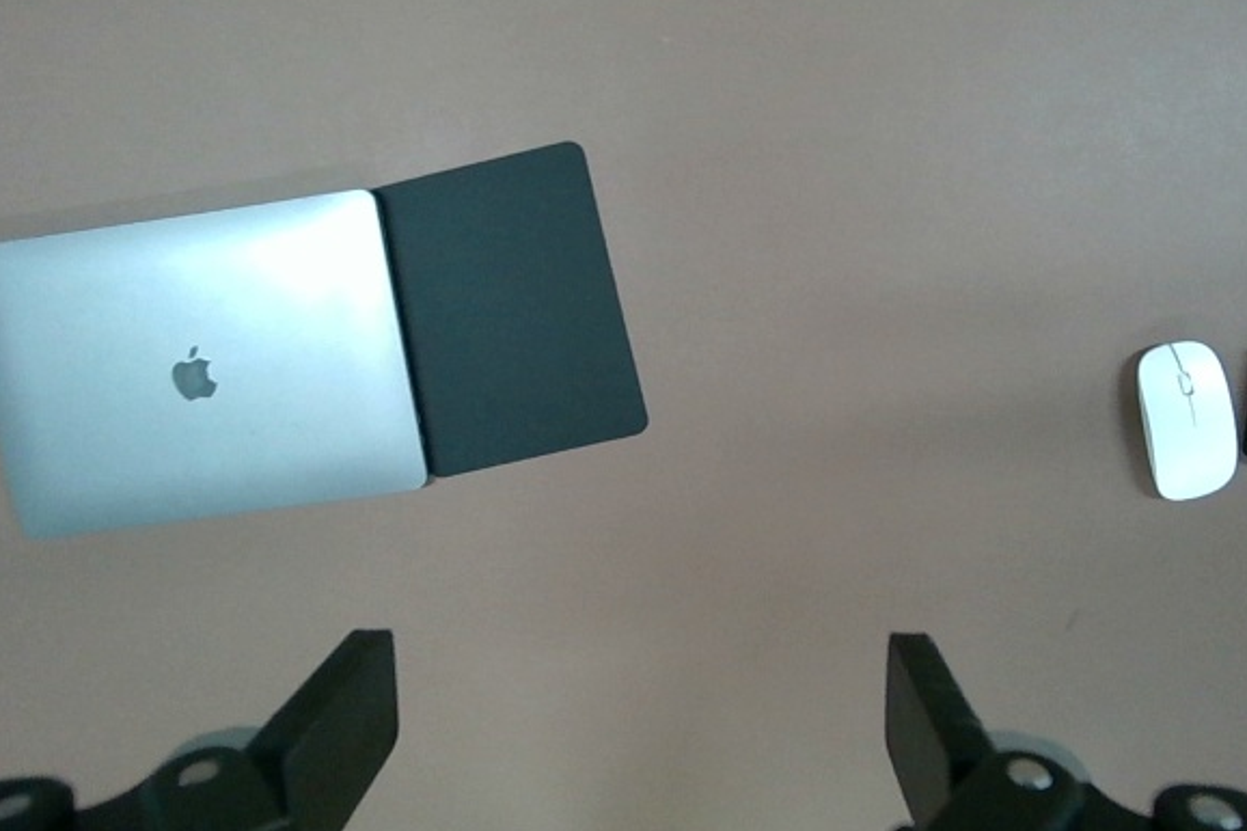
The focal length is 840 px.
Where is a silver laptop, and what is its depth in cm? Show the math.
Location: (199, 363)
Edges: (177, 219), (220, 513)
Apparent size = sqrt((220 - 177)**2 + (513 - 219)**2) = 297 px
Real size ~ 20.9 cm
Distance = focal length * real size / apparent size = 840 * 20.9 / 297 = 59.1 cm
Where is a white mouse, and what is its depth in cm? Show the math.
Location: (1183, 385)
Edges: (1175, 341), (1201, 495)
Apparent size = sqrt((1201 - 1175)**2 + (495 - 341)**2) = 156 px
Real size ~ 11.1 cm
Distance = focal length * real size / apparent size = 840 * 11.1 / 156 = 59.8 cm
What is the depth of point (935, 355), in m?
0.585
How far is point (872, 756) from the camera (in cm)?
62.5
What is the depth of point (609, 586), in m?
0.609
